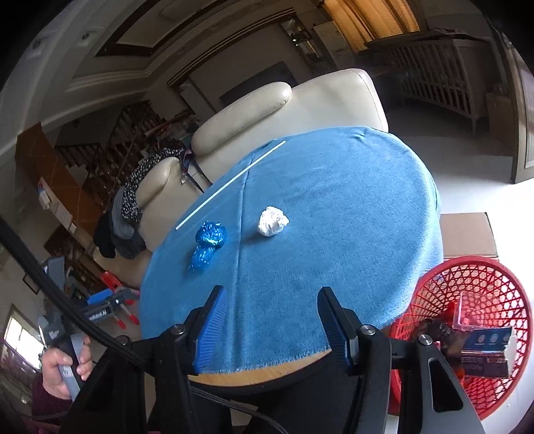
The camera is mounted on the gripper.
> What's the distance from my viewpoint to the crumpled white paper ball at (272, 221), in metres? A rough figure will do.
0.38 metres
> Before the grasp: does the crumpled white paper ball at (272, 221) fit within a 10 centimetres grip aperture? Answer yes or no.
yes
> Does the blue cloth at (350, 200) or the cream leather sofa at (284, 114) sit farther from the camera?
the cream leather sofa
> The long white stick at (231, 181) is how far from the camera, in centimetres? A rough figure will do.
78 centimetres
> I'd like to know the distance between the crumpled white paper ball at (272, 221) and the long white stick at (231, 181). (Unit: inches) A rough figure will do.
18 inches
